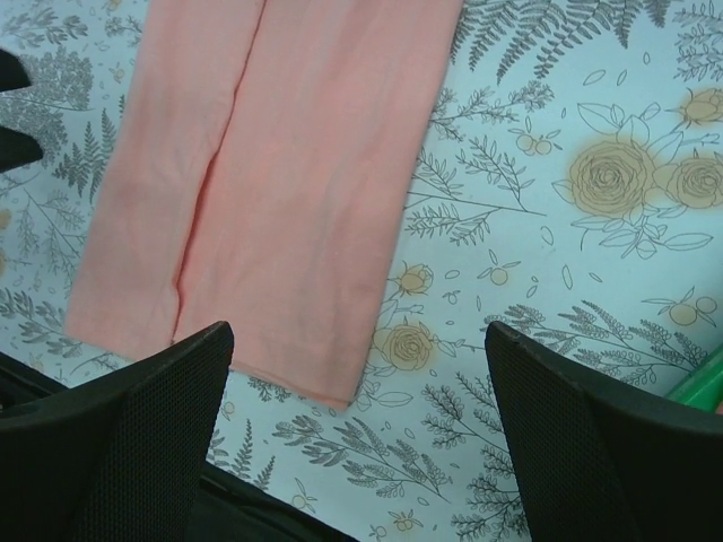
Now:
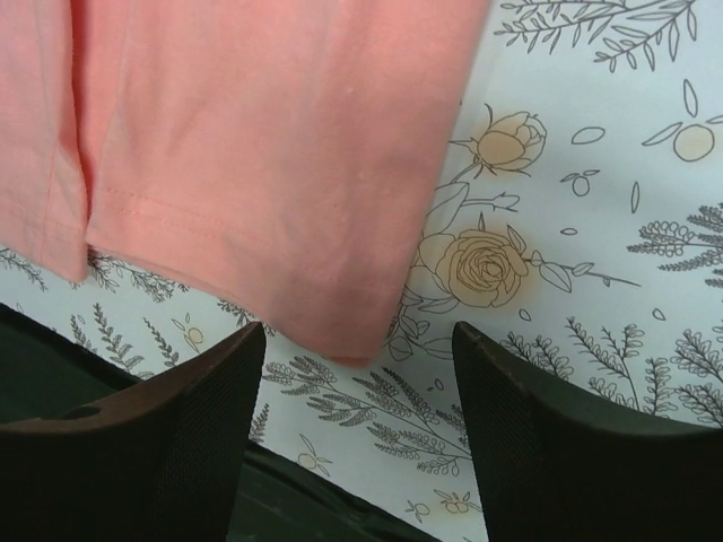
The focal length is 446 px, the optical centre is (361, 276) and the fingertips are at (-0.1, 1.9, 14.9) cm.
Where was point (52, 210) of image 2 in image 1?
[152, 324]
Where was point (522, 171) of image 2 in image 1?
[423, 292]
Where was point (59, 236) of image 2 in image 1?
[153, 339]
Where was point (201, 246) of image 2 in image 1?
[246, 341]
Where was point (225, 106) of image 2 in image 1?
[270, 264]
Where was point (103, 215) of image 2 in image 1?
[186, 324]
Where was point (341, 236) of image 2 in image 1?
[331, 325]
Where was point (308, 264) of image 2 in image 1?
[311, 342]
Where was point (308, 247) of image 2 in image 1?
[312, 332]
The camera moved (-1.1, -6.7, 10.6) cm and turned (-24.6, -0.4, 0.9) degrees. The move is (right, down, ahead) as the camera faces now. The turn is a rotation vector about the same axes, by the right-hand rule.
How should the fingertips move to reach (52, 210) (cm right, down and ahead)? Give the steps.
Same point in image 1: (152, 324)
Lens distortion: small
Corrected for the turn = (152, 324) rotated by (24.6, 0.4, -0.9) degrees = (145, 131)
Shift in x = 145 - 52 = 93 px
Pixels from centre = 145 - 361 = -216 px
Depth = (focal length × move right - pixels from centre × move ahead) / shift = (446 × (-1.1) - (-216) × 10.6) / 93 = (-490.6 - (-2289.6)) / 93 = 1799 / 93 = 19.3 cm
Right of the camera ≈ -13.6 cm
Down from the camera ≈ -2.9 cm
From the fingertips = (right, down, depth) - fingertips = (-13.6, -2.9, 19.3) - (-0.1, 1.9, 14.9) = (-13.5, -4.8, 4.4) cm
Would the fingertips close on that exact spot? no
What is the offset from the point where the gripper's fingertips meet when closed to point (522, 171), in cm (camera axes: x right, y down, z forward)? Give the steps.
Same point in image 1: (423, 292)
Lens distortion: small
Corrected for the turn = (423, 292) rotated by (24.6, 0.4, -0.9) degrees = (430, 90)
Shift in x = 430 - 522 = -92 px
Pixels from centre = 430 - 361 = 69 px
Depth = (focal length × move right - pixels from centre × move ahead) / shift = (446 × (-1.1) - 69 × 10.6) / (-92) = (-490.6 - 731.4) / (-92) = -1222 / (-92) = 13.3 cm
Right of the camera = (x - centre x) × depth / focal length = (522 - 361) × 13.3 / 446 = 4.8 cm
Down from the camera = (y - centre y) × depth / focal length = (171 - 276) × 13.3 / 446 = -3.1 cm
From the fingertips = (right, down, depth) - fingertips = (4.8, -3.1, 13.3) - (-0.1, 1.9, 14.9) = (4.9, -5.0, -1.6) cm
Would the fingertips close on that exact spot? no
